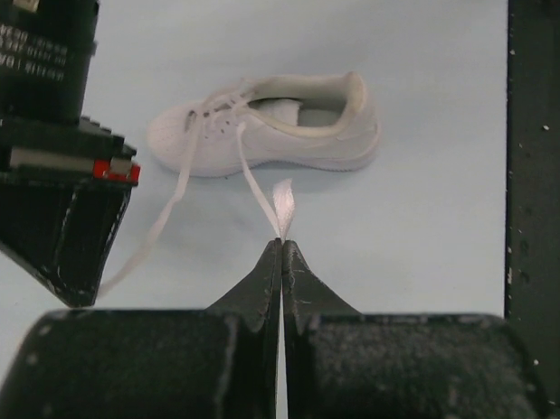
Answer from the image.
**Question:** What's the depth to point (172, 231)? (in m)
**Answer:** Roughly 0.454 metres.

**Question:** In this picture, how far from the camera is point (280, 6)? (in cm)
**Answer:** The camera is 47.0 centimetres from point (280, 6).

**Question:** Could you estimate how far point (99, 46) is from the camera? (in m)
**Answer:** About 0.556 metres.

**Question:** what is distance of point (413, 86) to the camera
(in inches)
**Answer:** Estimated at 15.6 inches.

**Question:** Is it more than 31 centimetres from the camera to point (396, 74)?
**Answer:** Yes.

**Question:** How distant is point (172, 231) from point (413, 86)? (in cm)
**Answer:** Roughly 34.0 centimetres.

